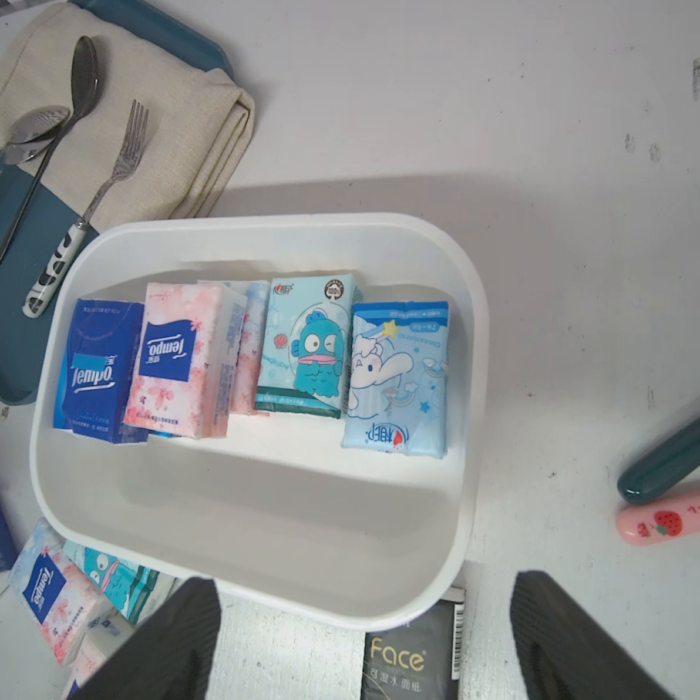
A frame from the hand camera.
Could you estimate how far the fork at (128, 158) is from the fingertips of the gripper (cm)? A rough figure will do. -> Around 32cm, I'd say.
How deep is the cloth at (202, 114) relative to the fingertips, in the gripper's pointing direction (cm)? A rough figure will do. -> It's 25cm.
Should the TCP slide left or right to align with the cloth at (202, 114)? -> Left.
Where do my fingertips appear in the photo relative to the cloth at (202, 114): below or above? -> In the photo, the fingertips are below the cloth at (202, 114).
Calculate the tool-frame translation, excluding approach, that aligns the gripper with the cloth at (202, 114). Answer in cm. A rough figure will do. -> You'd move 9cm to the left and 11cm up.
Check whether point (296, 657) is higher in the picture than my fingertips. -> No.
